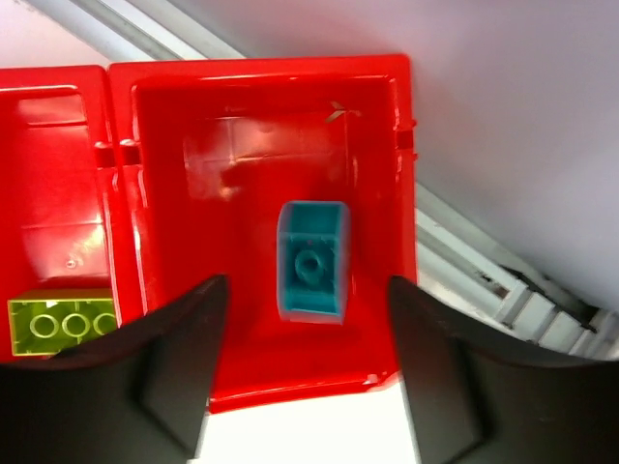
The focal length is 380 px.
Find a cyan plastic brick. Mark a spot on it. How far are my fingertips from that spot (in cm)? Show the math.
Where the fingertips would meet: at (306, 283), depth ~ 14.9 cm
Cyan plastic brick: at (312, 227), depth ~ 19.5 cm
Ahead = object depth - fingertip depth = 19.5 - 14.9 = 4.6 cm
Right of the fingertips ~ 0.3 cm
Down from the fingertips ~ -2.2 cm
Total distance = sqrt(ahead**2 + right**2 + down**2) = sqrt(4.6**2 + 0.3**2 + (-2.2)**2) = 5.1 cm
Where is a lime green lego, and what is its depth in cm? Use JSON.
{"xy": [52, 321], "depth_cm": 20.1}
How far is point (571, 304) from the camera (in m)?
0.298
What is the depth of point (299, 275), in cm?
19.7
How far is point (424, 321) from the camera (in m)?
0.100
